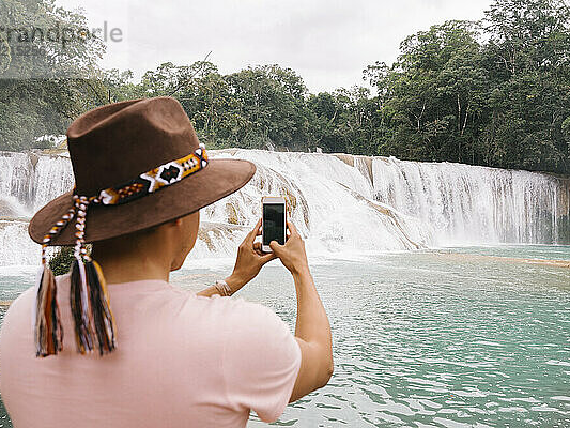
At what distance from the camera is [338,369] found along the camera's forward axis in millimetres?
4014

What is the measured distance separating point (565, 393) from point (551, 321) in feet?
8.07

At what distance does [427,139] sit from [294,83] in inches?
740

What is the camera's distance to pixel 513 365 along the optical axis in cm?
423

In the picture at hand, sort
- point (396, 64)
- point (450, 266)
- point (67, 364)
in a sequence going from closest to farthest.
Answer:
point (67, 364) → point (450, 266) → point (396, 64)

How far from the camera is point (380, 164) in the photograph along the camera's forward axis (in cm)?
2228

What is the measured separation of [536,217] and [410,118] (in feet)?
38.1

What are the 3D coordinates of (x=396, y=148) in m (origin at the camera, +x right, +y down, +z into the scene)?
(6.61, -3.91, 34.75)

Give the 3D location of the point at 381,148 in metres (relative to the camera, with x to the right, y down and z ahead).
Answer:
(5.96, -4.07, 36.22)

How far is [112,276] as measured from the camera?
1077 millimetres

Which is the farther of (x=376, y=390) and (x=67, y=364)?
(x=376, y=390)

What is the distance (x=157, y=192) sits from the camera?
1074 millimetres

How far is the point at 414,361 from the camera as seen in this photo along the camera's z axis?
4289mm

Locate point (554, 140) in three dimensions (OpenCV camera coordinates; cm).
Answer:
(1240, -337, 2688)

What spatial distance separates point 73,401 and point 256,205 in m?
14.6

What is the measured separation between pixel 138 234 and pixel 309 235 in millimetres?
13992

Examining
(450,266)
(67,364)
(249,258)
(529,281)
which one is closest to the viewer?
(67,364)

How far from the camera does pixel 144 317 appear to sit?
0.99 meters

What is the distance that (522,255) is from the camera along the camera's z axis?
1602 cm

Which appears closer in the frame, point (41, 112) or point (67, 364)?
point (67, 364)

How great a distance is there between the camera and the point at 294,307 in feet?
20.5

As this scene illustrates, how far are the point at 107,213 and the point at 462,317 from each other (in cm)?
549
